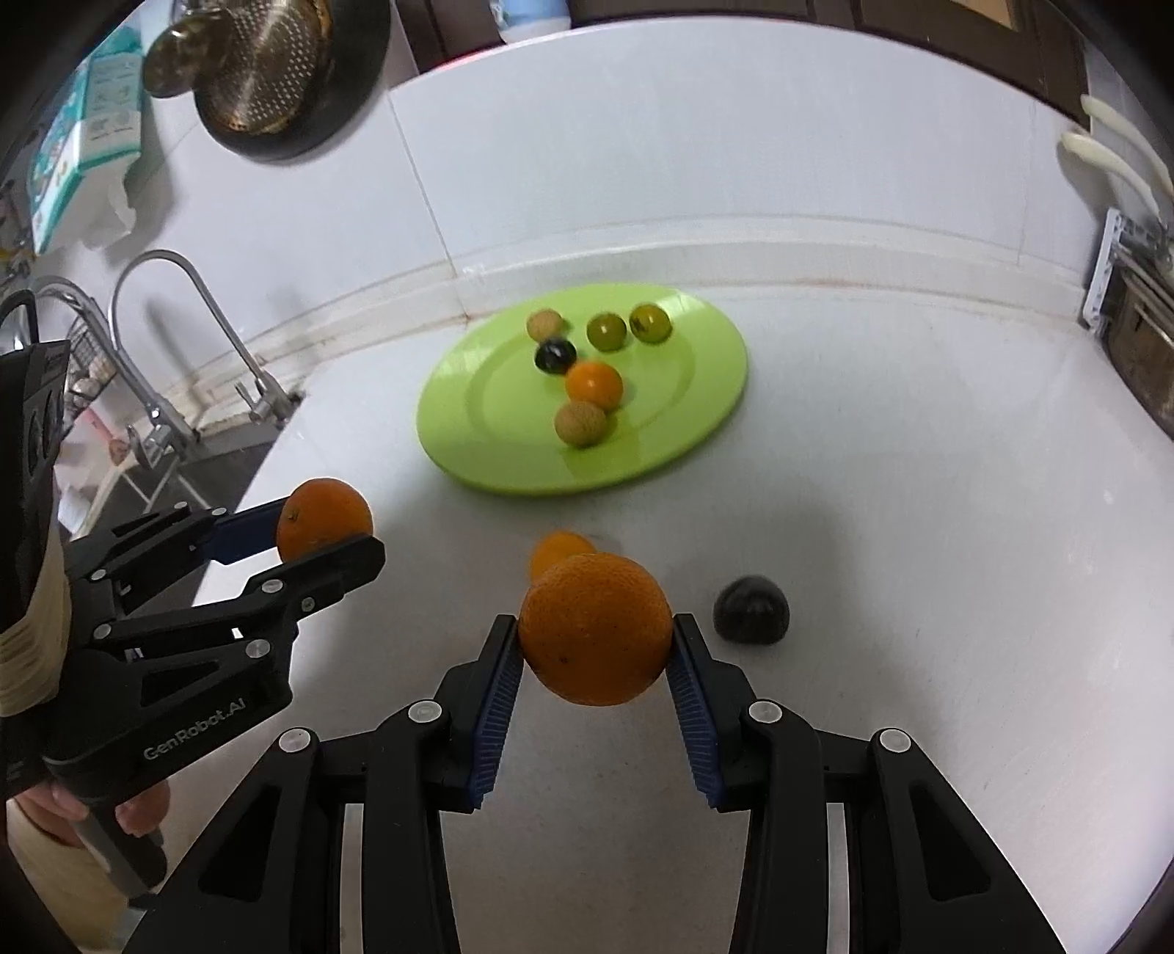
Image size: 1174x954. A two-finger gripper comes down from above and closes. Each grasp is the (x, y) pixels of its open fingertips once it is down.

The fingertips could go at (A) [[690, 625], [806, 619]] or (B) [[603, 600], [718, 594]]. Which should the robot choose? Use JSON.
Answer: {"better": "A", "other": "finger_hits_object"}

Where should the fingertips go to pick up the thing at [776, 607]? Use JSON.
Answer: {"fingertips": [[690, 605], [811, 636]]}

